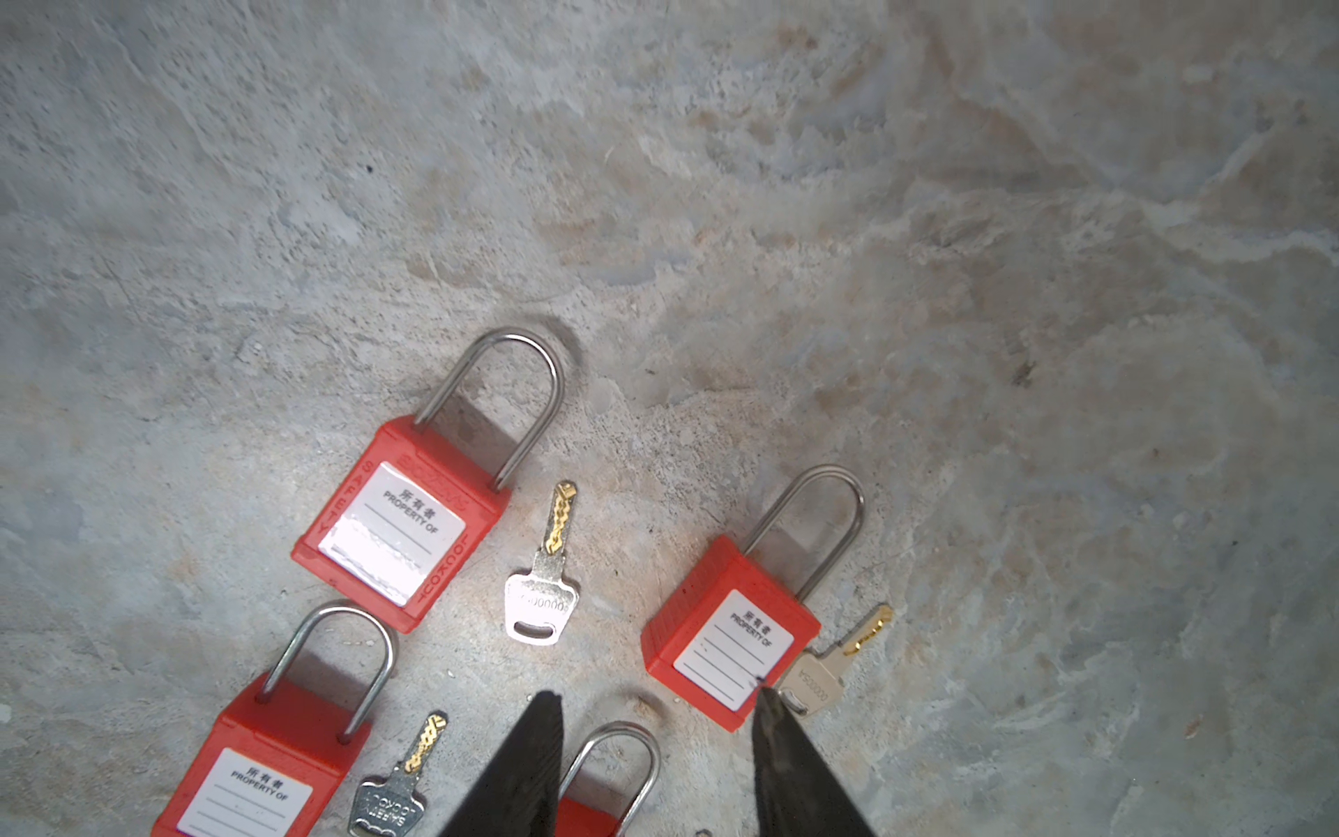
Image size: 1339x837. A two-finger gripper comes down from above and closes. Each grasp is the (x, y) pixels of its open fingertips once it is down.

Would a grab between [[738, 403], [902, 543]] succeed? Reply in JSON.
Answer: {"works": false, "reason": "off_balance"}

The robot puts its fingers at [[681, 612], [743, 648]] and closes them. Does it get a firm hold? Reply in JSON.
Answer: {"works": false, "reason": "too_narrow"}

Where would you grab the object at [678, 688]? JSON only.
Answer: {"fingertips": [[704, 480], [779, 689]]}

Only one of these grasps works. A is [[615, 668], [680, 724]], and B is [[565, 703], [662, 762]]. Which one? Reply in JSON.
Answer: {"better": "B", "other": "slips"}

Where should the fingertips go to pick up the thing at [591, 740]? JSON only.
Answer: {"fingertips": [[598, 691], [632, 761]]}

